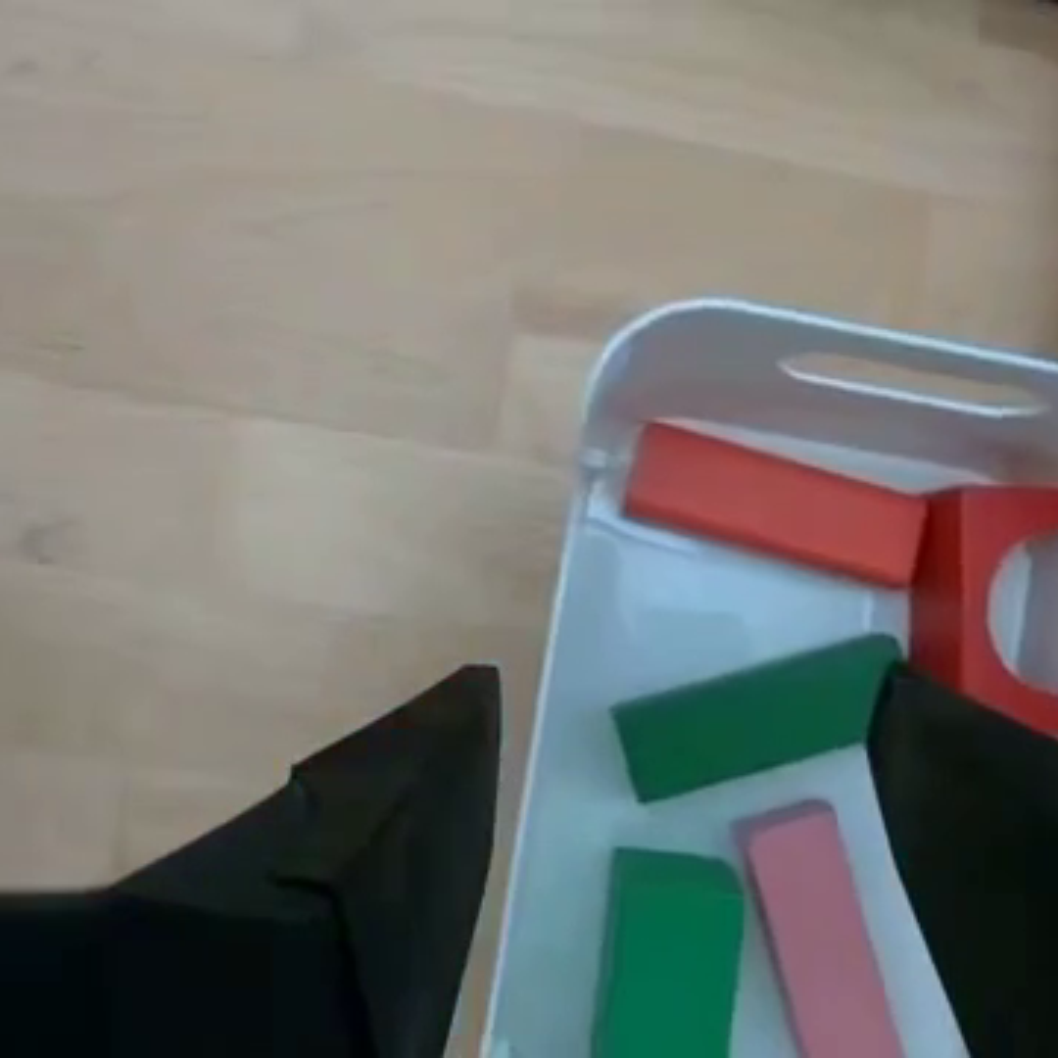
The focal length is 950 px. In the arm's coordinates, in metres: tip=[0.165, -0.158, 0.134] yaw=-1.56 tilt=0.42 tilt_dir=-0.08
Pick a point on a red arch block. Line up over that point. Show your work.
Red arch block: pixel (985, 515)
Spot straight below the gripper: (627, 630)
Gap right in the image ≈ 0.086 m
Gap up in the image ≈ 0.029 m
Image right, in the arm's axes = (cos(yaw), sin(yaw)) = (cos(-1.56), sin(-1.56)) = (0.011, -1.000)
Image up, in the arm's axes = (-sin(yaw), cos(yaw)) = (1.000, 0.011)
Move = gap right × image right + gap up × image up = 0.086 × (0.011, -1.000) + 0.029 × (1.000, 0.011) = (0.030, -0.086) m
Goal = tip + move = (0.165, -0.158) + (0.030, -0.086) = (0.195, -0.244) m
Length of the move = √(0.030² + (-0.086)²) = 0.091 m
Lined up before the move (within 0.02 m)? 0.091 ≥ 0.02, so no
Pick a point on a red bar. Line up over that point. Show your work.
Red bar: pixel (742, 498)
Spot straight below the gripper: (627, 630)
Gap right in the image ≈ 0.028 m
Gap up in the image ≈ 0.034 m
Image right, in the arm's axes = (cos(yaw), sin(yaw)) = (cos(-1.56), sin(-1.56)) = (0.011, -1.000)
Image up, in the arm's axes = (-sin(yaw), cos(yaw)) = (1.000, 0.011)
Move = gap right × image right + gap up × image up = 0.028 × (0.011, -1.000) + 0.034 × (1.000, 0.011) = (0.034, -0.028) m
Goal = tip + move = (0.165, -0.158) + (0.034, -0.028) = (0.199, -0.186) m
Length of the move = √(0.034² + (-0.028)²) = 0.044 m
Lined up before the move (within 0.02 m)? 0.044 ≥ 0.02, so no
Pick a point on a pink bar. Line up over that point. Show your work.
Pink bar: pixel (794, 856)
Spot straight below the gripper: (627, 630)
Gap right in the image ≈ 0.041 m
Gap up in the image ≈ -0.056 m
Image right, in the arm's axes = (cos(yaw), sin(yaw)) = (cos(-1.56), sin(-1.56)) = (0.011, -1.000)
Image up, in the arm's axes = (-sin(yaw), cos(yaw)) = (1.000, 0.011)
Move = gap right × image right + gap up × image up = 0.041 × (0.011, -1.000) + (-0.056) × (1.000, 0.011) = (-0.056, -0.042) m
Goal = tip + move = (0.165, -0.158) + (-0.056, -0.042) = (0.109, -0.200) m
Length of the move = √((-0.056)² + (-0.042)²) = 0.070 m
Lined up before the move (within 0.02 m)? 0.070 ≥ 0.02, so no
